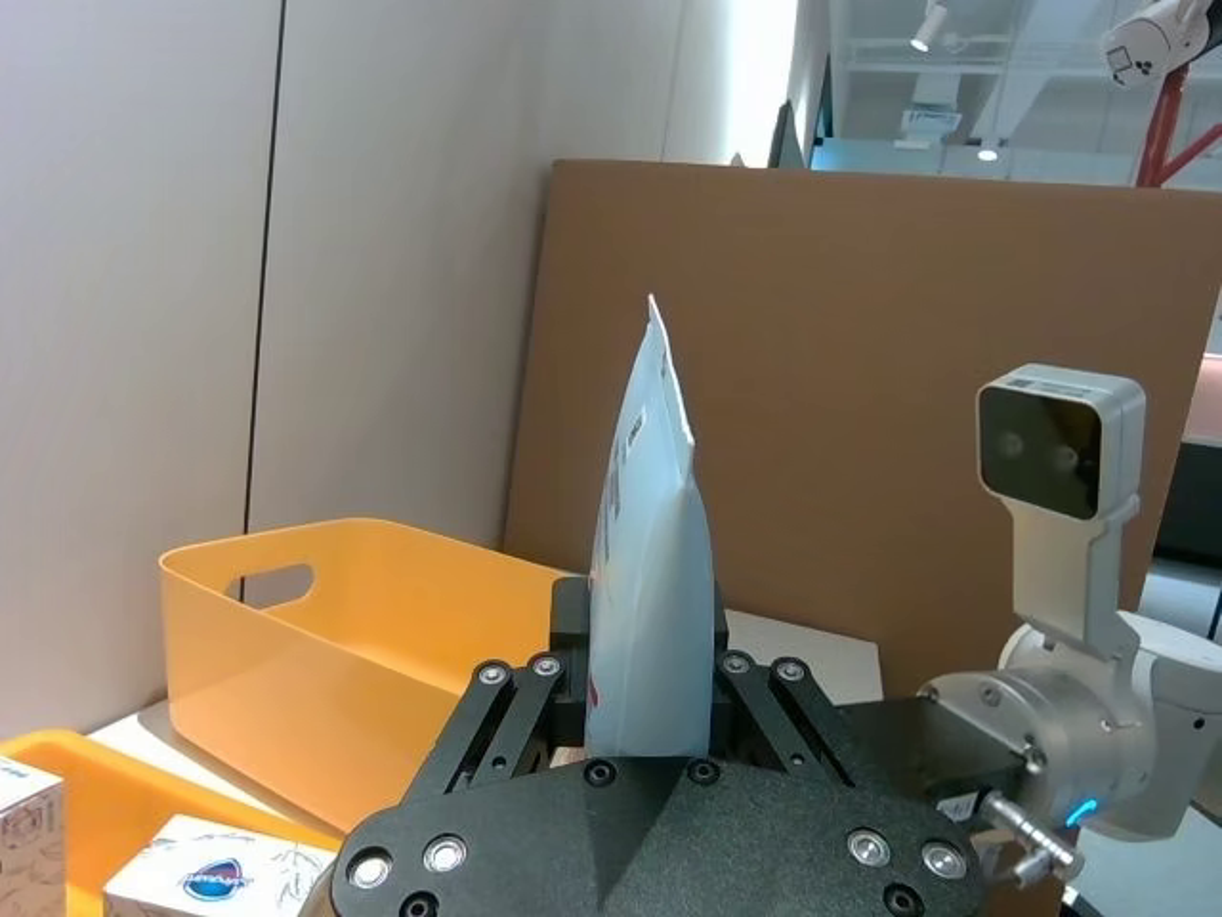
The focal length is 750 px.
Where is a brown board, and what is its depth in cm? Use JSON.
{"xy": [842, 310], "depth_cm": 83.0}
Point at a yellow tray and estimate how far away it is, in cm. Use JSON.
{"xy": [325, 692], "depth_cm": 39.4}
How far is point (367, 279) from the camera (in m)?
0.658
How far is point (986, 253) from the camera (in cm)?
77.1
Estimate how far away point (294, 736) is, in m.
0.414
